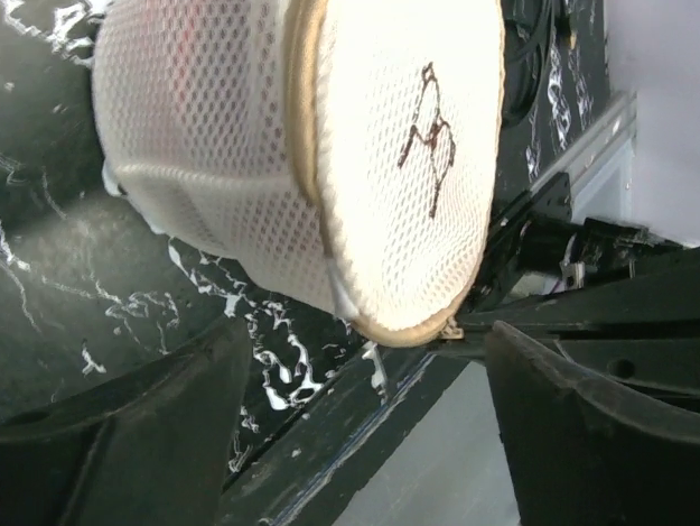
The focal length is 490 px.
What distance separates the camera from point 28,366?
0.776 ft

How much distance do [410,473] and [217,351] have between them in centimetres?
41.4

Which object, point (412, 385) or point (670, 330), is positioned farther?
point (412, 385)

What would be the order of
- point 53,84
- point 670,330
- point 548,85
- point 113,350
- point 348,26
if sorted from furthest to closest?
point 548,85, point 113,350, point 53,84, point 670,330, point 348,26

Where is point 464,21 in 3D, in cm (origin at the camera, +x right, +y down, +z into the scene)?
(4.5, -9.4, 18.7)

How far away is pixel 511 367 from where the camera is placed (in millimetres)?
124

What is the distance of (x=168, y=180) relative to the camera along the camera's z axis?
0.671 feet

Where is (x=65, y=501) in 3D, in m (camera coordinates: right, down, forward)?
(-0.038, 0.032, 0.065)

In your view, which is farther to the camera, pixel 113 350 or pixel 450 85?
pixel 113 350

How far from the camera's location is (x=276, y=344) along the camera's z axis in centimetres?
33.2

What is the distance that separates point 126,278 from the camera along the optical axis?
25.7 centimetres

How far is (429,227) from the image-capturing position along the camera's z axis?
0.19m

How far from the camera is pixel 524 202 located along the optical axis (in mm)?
500

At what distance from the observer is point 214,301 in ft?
0.96

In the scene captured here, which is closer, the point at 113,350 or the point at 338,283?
the point at 338,283

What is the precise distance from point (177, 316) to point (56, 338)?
0.06m

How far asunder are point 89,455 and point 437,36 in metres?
0.16

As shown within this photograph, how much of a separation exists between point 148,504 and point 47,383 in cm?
19.4

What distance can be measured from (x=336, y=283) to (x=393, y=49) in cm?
7.6

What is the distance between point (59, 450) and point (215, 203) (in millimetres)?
132

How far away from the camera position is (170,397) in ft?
0.32

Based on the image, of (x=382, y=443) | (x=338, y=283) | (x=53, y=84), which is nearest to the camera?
(x=338, y=283)

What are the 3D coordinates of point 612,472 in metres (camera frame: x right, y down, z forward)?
(0.041, 0.032, 0.072)
